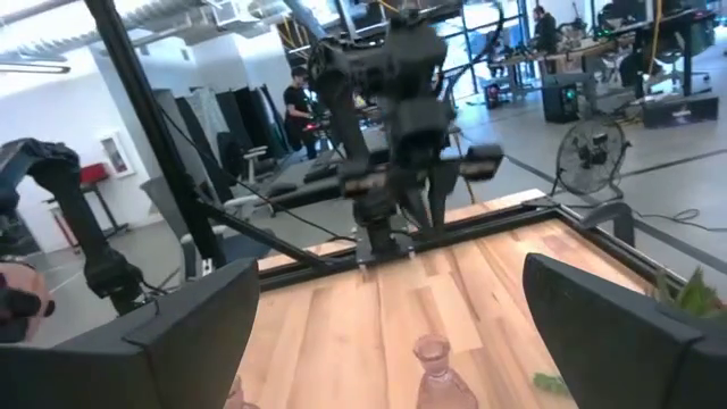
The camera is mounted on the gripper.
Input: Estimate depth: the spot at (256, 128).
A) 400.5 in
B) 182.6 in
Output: B) 182.6 in
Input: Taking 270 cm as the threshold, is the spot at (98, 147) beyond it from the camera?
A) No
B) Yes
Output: B) Yes
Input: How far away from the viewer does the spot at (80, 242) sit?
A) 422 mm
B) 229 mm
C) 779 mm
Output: C) 779 mm
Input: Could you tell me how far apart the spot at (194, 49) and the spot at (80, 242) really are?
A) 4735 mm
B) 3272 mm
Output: A) 4735 mm
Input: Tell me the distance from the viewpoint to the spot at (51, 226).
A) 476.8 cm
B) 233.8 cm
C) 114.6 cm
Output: A) 476.8 cm
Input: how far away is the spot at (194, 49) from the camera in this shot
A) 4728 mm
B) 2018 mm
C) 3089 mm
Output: A) 4728 mm
